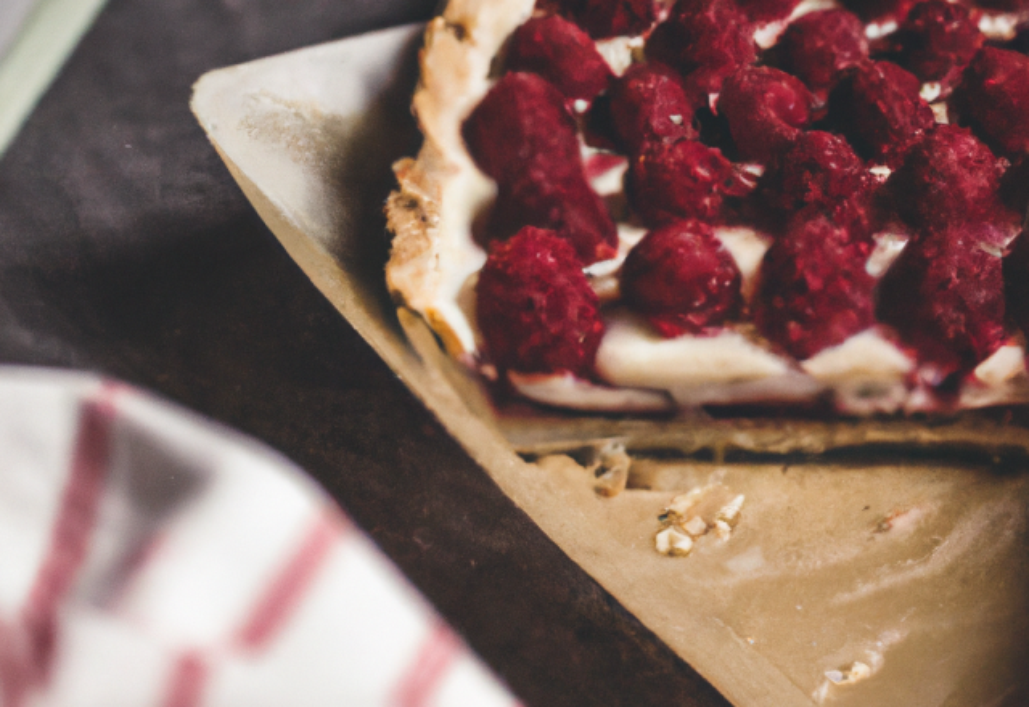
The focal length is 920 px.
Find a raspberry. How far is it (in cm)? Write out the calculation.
Position in the image: (537, 164)
Opposite edges: (494, 85), (595, 261)
Apparent size = √((595 - 494)² + (261 - 85)²) = 203 px
Physical size ≈ 2.9 cm
Distance = focal length × physical size / apparent size = 920 × 2.9 / 203 = 13.1 cm
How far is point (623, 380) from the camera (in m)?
0.125
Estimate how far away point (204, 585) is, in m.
0.085
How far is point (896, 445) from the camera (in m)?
0.128
